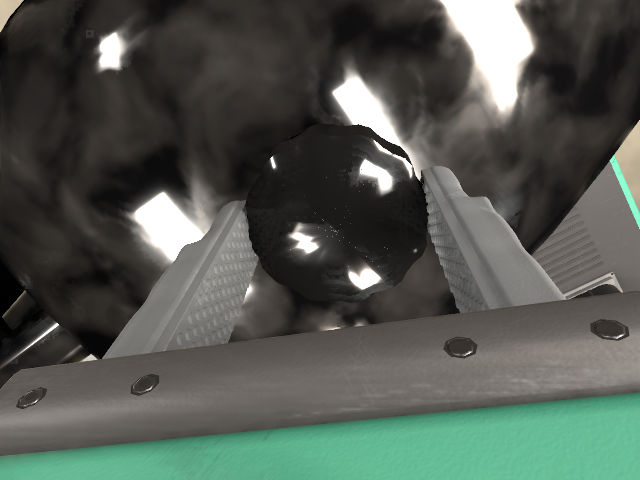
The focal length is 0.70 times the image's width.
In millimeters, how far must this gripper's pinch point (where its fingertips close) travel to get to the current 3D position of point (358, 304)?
96

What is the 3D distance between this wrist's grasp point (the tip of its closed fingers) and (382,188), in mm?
29

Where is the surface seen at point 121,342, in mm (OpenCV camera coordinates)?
(-47, 24, 106)

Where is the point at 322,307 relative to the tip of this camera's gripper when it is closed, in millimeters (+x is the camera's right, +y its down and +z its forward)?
(-6, 51, 80)

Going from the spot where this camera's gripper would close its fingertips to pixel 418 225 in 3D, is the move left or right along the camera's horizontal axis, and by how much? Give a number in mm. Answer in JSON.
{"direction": "right", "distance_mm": 30}

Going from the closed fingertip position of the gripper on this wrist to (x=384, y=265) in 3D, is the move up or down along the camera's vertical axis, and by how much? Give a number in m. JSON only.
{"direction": "down", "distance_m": 0.022}

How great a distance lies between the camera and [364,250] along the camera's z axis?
17.2 cm

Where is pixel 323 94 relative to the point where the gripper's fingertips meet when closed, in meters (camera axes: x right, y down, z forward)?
(-0.005, -0.059, 0.033)

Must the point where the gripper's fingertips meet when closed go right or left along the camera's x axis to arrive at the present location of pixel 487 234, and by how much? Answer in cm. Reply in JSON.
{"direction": "right", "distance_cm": 3.6}

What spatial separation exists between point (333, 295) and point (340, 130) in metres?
0.066

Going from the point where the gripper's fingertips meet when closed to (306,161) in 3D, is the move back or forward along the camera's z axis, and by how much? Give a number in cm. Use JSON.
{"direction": "back", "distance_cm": 2.6}

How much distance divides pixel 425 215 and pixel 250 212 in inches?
2.61

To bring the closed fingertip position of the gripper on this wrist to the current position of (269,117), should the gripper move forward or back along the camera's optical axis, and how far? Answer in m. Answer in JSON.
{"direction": "forward", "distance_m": 0.034}

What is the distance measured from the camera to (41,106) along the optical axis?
0.768ft

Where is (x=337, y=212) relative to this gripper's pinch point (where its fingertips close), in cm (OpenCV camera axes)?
(-0.1, 0.2, -1.9)

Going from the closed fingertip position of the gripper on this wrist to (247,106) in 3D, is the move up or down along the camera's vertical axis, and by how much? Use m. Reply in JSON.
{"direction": "up", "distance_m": 0.053}

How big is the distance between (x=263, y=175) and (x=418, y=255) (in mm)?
67

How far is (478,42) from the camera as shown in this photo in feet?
0.735

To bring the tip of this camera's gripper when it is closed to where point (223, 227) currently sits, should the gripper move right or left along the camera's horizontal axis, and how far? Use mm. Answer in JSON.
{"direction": "left", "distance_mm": 41}

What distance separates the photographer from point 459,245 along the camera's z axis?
11.6cm
